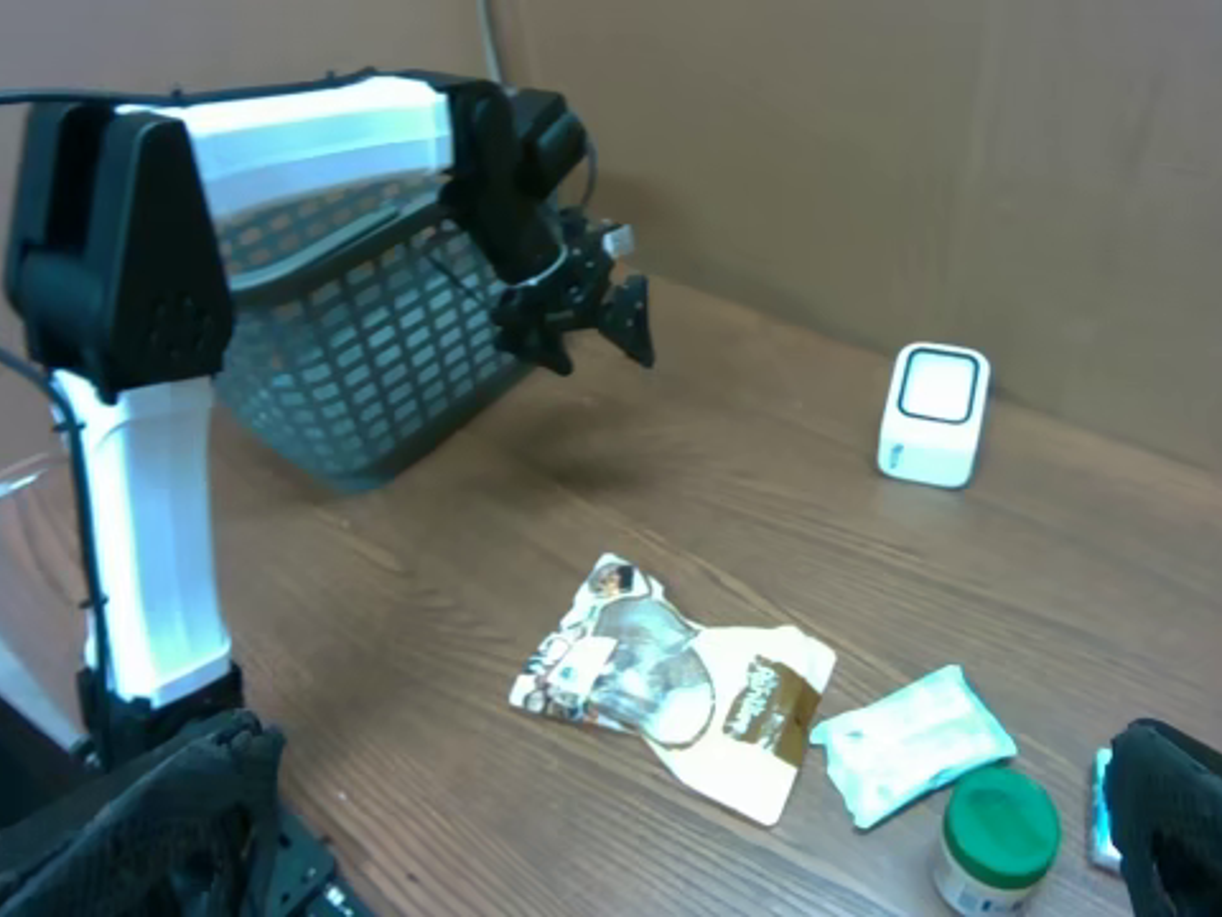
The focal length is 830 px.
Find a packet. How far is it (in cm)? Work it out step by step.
Pixel: (711, 689)
Opposite edges: (563, 622), (806, 739)
Size in the image = sqrt((806 - 563)^2 + (739 - 622)^2) = 270 px
Real size ≈ 21.7 cm
Distance from the camera = focal length * real size / size in the image = 830 * 21.7 / 270 = 66.7 cm
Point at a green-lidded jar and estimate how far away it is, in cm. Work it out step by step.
Pixel: (1001, 829)
Opposite edges: (942, 829), (1052, 859)
Size in the image = sqrt((1052 - 942)^2 + (859 - 829)^2) = 114 px
Real size ≈ 6.3 cm
Distance from the camera = focal length * real size / size in the image = 830 * 6.3 / 114 = 45.9 cm
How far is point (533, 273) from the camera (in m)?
0.65
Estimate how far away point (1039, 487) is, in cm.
80.7
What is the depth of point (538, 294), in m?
0.66
